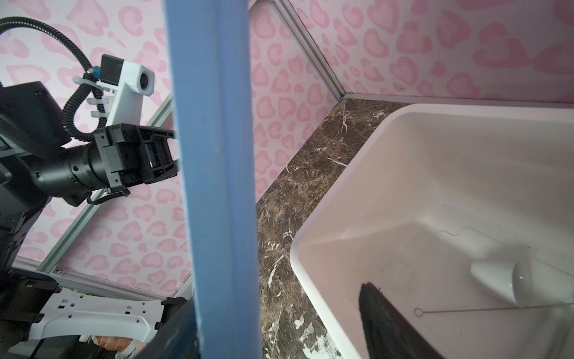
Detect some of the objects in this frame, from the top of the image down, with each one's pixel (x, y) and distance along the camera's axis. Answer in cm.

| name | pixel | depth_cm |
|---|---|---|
| thin metal rod | [294, 24] | 61.0 |
| white plastic tub | [434, 189] | 30.8 |
| thin metal rod | [50, 262] | 60.6 |
| white cup | [510, 280] | 20.4 |

